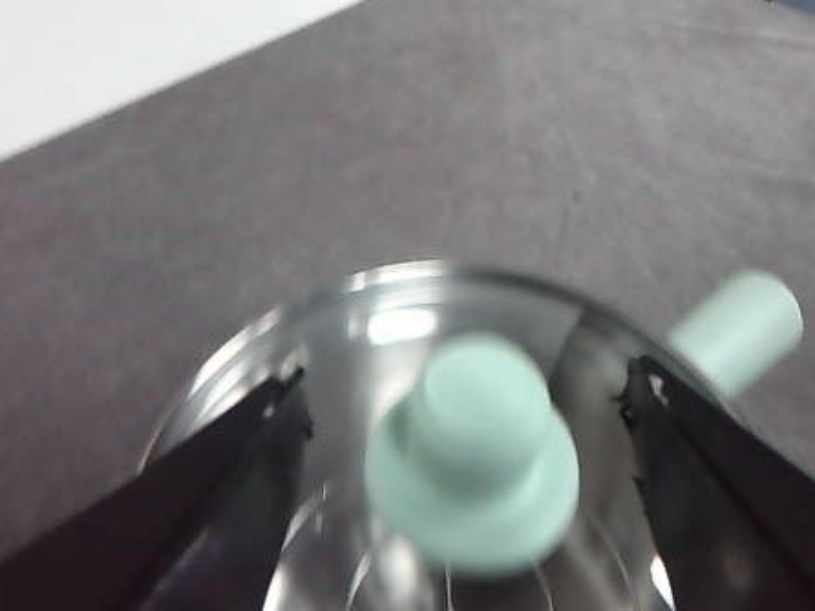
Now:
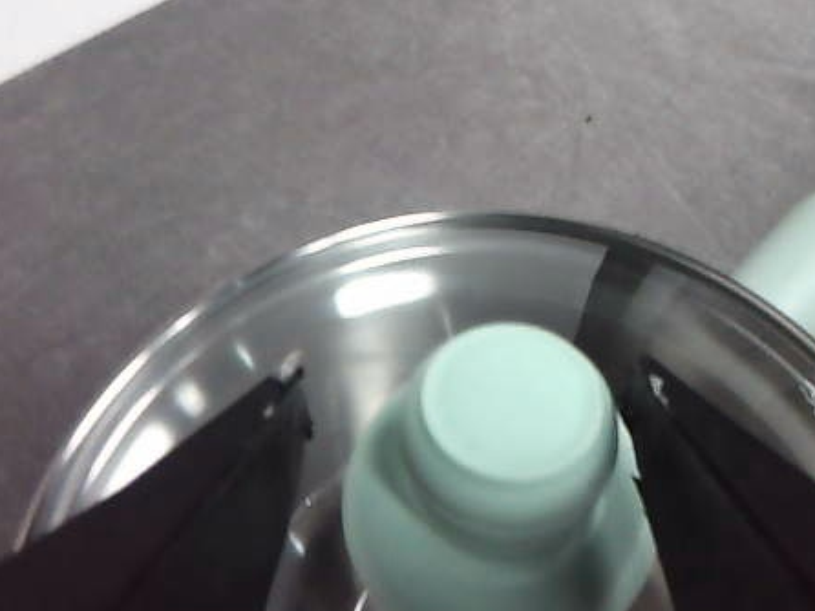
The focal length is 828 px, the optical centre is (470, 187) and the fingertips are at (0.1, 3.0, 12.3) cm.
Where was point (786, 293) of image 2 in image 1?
[707, 354]
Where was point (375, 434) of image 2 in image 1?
[389, 417]
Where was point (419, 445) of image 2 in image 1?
[421, 420]
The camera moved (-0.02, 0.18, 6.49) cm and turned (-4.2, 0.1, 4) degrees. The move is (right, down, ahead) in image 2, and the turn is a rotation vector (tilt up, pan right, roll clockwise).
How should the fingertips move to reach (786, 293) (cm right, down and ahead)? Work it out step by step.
In image 1: (707, 354)
Lens distortion: small
Corrected for the turn = (707, 354) rotated by (4.2, -0.1, -4) degrees = (712, 275)
Parallax in x = 712 - 786 = -74 px
Pixels from centre = 712 - 470 = 242 px
Depth = (focal length * move right - pixels from centre * move ahead) / parallax = (828 * (-0.02) - 242 * 6.49) / (-74) = (-16.56 - 1570.58) / (-74) = -1587.14 / (-74) = 21.4 cm
Right of the camera = (x - centre x) * depth / focal length = (786 - 470) * 21.4 / 828 = 8.2 cm
Down from the camera = (y - centre y) * depth / focal length = (293 - 187) * 21.4 / 828 = 2.7 cm
Offset = (right, down, depth) - fingertips = (8.2, 2.7, 21.4) - (0.1, 3.0, 12.3) = (8.1, -0.3, 9.1) cm
Between the fingers? no
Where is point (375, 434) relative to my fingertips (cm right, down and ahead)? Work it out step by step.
In image 1: (389, 417)
Lens distortion: small
Corrected for the turn = (389, 417) rotated by (4.2, -0.1, -4) degrees = (403, 358)
Parallax in y = 358 - 434 = -76 px
Pixels from centre = 358 - 187 = 171 px
Depth = (focal length * move down - pixels from centre * move ahead) / parallax = (828 * 0.18 - 171 * 6.49) / (-76) = (149.04 - 1109.79) / (-76) = -960.75 / (-76) = 12.6 cm
Right of the camera = (x - centre x) * depth / focal length = (375 - 470) * 12.6 / 828 = -1.4 cm
Down from the camera = (y - centre y) * depth / focal length = (434 - 187) * 12.6 / 828 = 3.8 cm
Offset = (right, down, depth) - fingertips = (-1.4, 3.8, 12.6) - (0.1, 3.0, 12.3) = (-1.5, 0.8, 0.3) cm
Between the fingers? yes
